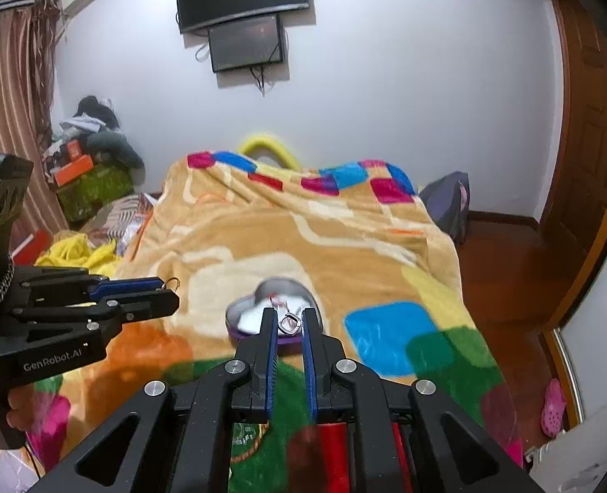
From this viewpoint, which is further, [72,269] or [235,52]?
[235,52]

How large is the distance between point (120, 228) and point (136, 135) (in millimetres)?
923

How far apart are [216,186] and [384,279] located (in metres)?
0.518

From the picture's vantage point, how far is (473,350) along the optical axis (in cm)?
23.3

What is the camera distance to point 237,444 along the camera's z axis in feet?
0.519

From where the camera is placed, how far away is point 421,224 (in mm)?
568

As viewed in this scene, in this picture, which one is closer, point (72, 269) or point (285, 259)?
point (72, 269)

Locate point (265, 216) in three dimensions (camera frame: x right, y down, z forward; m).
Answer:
(-0.066, -0.052, 0.444)

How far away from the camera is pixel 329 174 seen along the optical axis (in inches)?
30.98

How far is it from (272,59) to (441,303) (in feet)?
4.288

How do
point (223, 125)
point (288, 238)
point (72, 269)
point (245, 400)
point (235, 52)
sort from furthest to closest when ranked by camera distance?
point (223, 125) > point (235, 52) > point (288, 238) > point (72, 269) > point (245, 400)

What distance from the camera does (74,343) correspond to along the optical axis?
0.246 ft

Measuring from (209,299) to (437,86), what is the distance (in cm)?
148.3

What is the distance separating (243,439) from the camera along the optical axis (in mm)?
163

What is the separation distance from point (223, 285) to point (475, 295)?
3.844 feet

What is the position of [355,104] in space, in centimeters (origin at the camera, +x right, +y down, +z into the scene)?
(28.6, -75.8, 121.1)

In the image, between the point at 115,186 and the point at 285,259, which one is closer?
the point at 285,259

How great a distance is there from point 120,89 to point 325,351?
1.976 meters

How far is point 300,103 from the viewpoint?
4.075ft

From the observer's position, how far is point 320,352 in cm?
8.6

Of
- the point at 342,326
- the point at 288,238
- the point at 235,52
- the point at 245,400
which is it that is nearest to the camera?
the point at 245,400

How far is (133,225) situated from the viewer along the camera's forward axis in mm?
708

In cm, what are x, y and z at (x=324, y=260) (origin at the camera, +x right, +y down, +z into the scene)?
(3.0, 2.0, 36.9)
